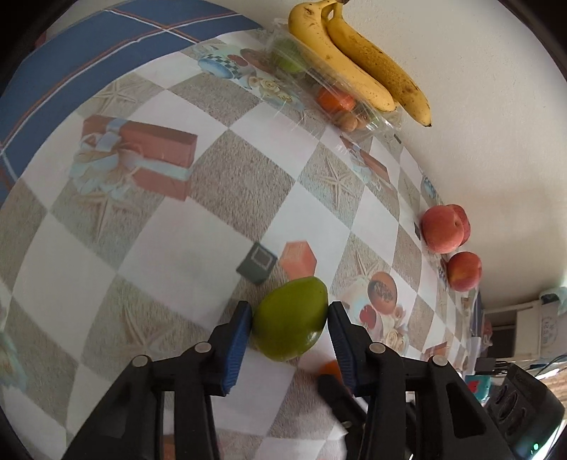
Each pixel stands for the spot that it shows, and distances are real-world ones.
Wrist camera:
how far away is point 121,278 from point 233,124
12.9 cm
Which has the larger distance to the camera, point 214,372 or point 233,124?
point 233,124
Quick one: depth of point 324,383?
11.5 cm
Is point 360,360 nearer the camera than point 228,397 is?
yes
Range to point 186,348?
10.3 cm
